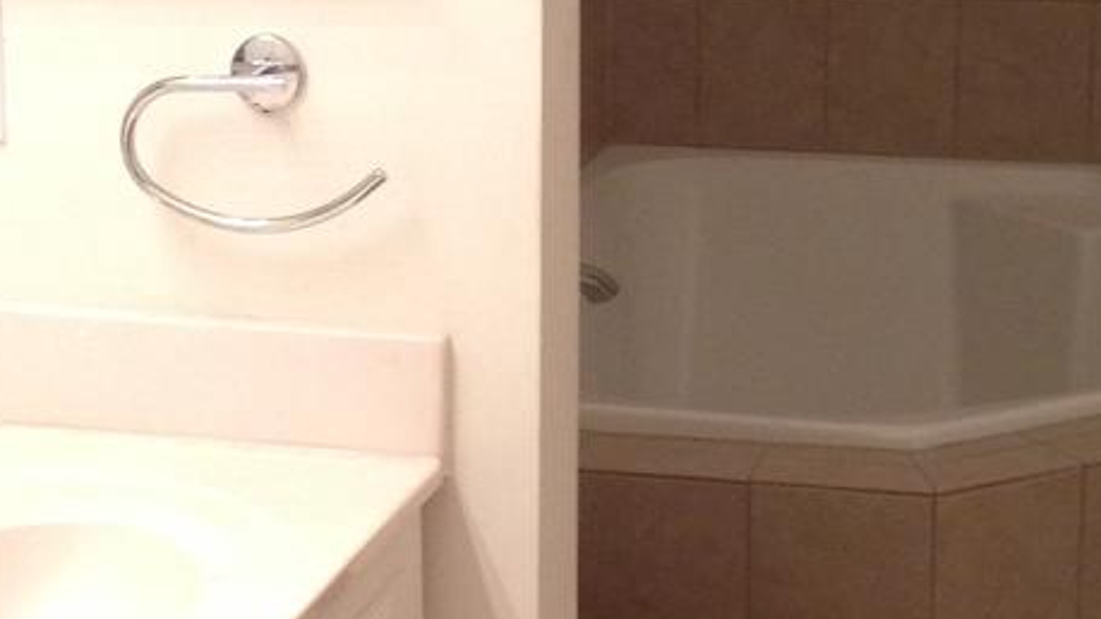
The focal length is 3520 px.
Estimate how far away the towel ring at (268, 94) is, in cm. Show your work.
Opposite edges: (183, 73), (298, 235)
True size ≈ 15.6 cm
Size in pixels = √((298 − 183)² + (235 − 73)²) = 199 px
Distance = focal length × true size ÷ size in pixels = 3520 × 15.6 ÷ 199 = 275.9 cm
